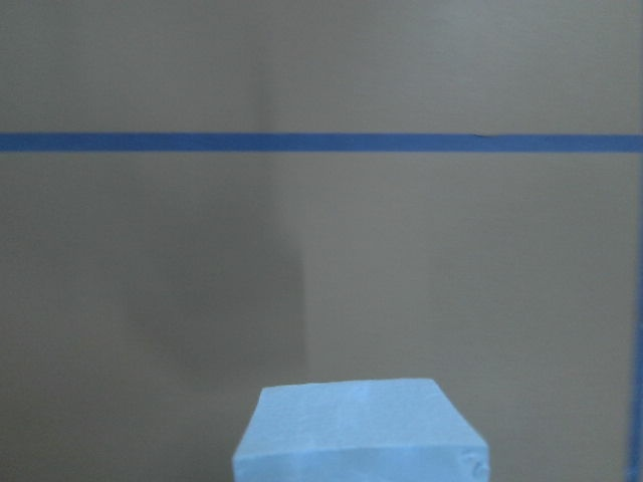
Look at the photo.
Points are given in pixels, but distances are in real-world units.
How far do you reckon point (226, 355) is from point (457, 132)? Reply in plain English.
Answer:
As the crow flies, point (226, 355) to point (457, 132) is 174 millimeters.
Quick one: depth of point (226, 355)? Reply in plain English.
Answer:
Point (226, 355) is at a depth of 249 millimeters.
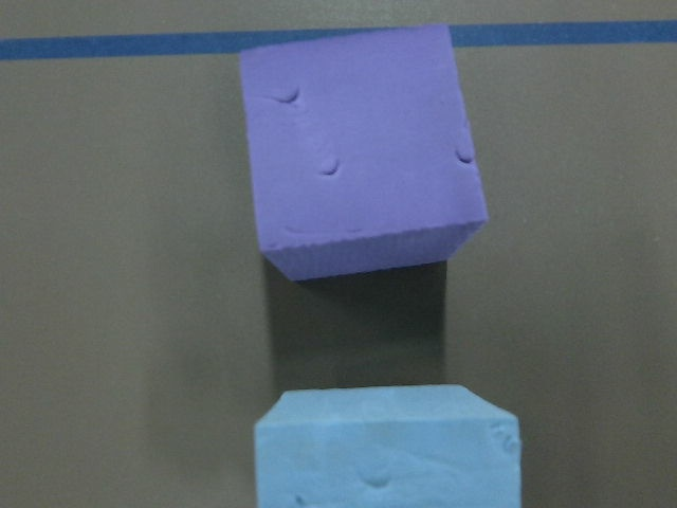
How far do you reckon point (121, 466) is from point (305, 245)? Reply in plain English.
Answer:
As the crow flies, point (121, 466) to point (305, 245) is 118 millimeters.
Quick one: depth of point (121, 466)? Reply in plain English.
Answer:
Point (121, 466) is at a depth of 179 millimeters.
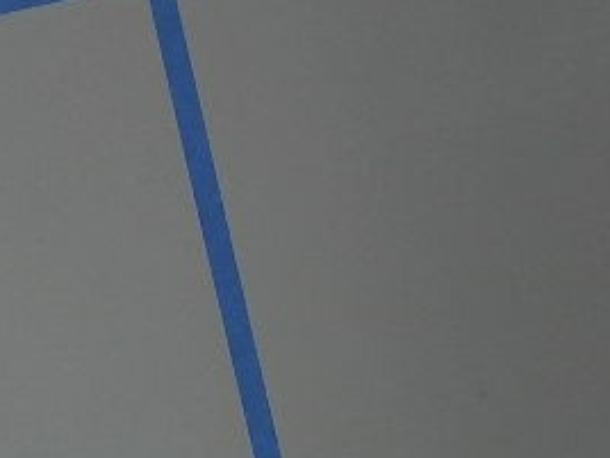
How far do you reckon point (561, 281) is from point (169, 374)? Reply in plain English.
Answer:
As the crow flies, point (561, 281) to point (169, 374) is 151 millimeters.
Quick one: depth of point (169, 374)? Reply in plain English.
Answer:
Point (169, 374) is at a depth of 393 millimeters.
